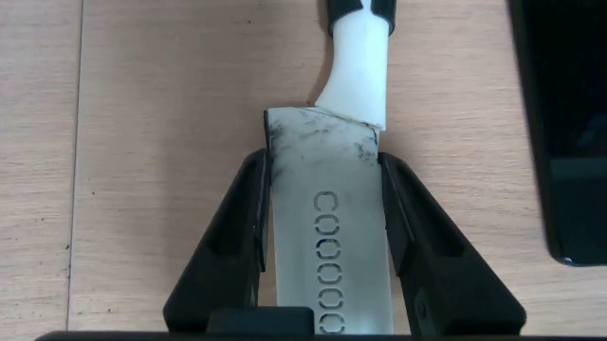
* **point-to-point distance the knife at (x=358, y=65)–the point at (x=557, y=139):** 89 millimeters.
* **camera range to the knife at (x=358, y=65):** 118 millimeters.
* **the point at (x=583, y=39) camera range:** 133 millimeters.
